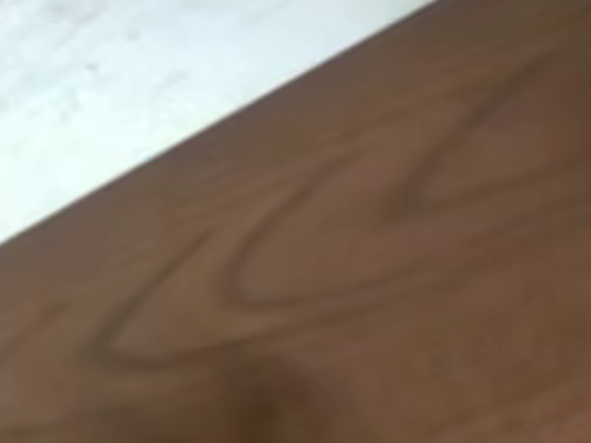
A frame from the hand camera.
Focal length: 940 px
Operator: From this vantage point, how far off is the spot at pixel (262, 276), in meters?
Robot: 0.498
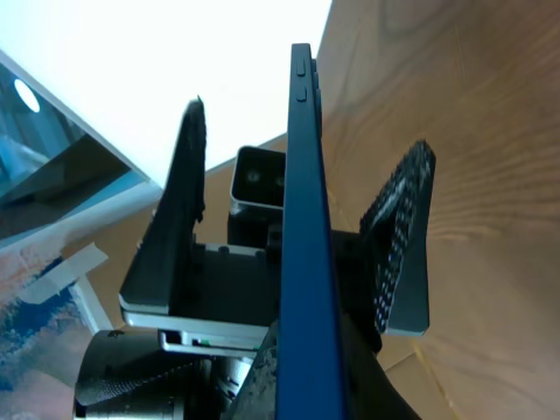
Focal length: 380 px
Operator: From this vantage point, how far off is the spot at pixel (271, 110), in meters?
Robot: 0.730
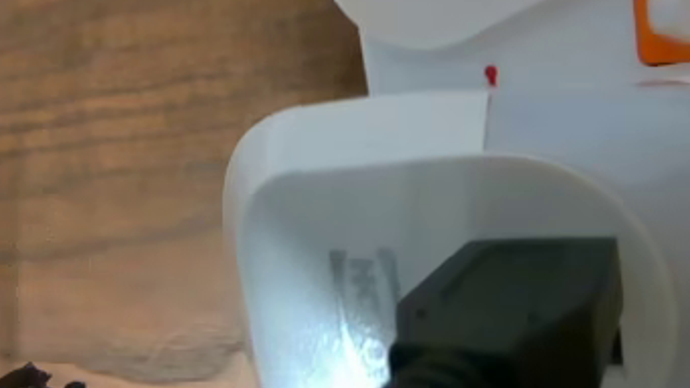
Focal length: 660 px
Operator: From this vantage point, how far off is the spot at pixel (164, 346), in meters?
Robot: 0.174
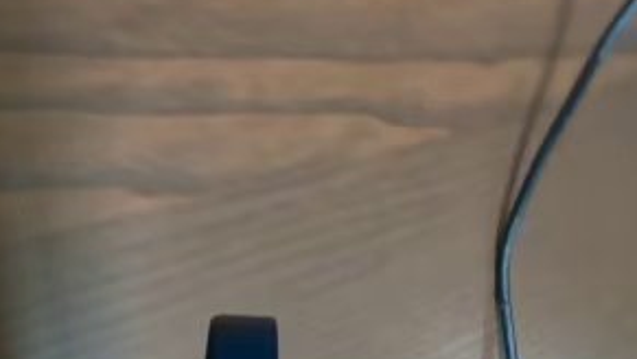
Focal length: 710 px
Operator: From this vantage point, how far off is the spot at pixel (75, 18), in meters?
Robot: 0.157
